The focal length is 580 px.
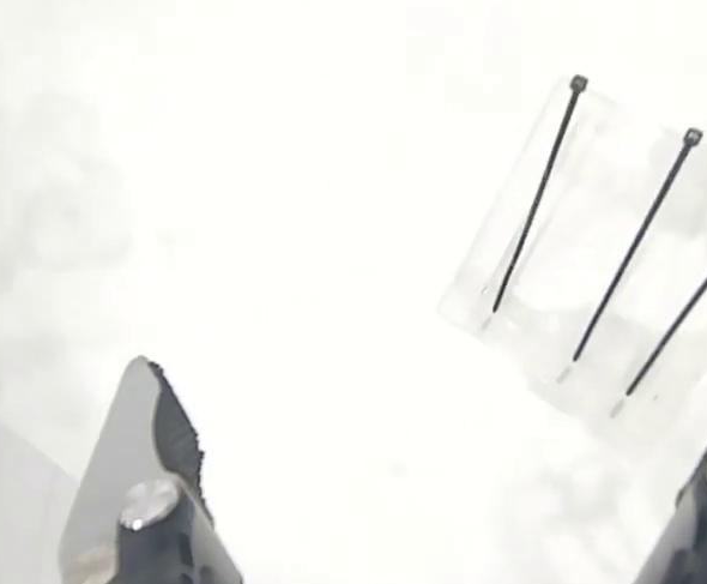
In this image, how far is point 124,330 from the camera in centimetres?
34.7

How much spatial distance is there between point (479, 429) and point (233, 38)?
225 millimetres

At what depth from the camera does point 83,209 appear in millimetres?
355

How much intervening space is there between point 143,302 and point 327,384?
128mm

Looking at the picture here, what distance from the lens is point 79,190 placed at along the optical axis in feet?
1.163

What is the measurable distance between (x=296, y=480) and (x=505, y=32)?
236mm

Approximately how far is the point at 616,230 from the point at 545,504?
0.122 m

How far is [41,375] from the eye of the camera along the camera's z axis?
1.278ft

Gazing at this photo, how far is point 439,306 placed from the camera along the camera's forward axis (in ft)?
0.800

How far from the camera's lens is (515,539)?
0.756ft

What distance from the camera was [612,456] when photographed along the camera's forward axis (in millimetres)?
207

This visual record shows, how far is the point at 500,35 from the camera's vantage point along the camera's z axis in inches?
8.75

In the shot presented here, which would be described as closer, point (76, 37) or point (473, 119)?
point (473, 119)

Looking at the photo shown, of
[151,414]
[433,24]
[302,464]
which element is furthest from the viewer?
[302,464]

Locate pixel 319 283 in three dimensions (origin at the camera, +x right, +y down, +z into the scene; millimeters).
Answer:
(-12, -4, 276)

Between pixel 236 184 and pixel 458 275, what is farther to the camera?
pixel 236 184

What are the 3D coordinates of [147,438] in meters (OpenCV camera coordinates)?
(-0.035, 0.026, 0.102)

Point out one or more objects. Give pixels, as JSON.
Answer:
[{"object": "clear sheet", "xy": [594, 209]}]
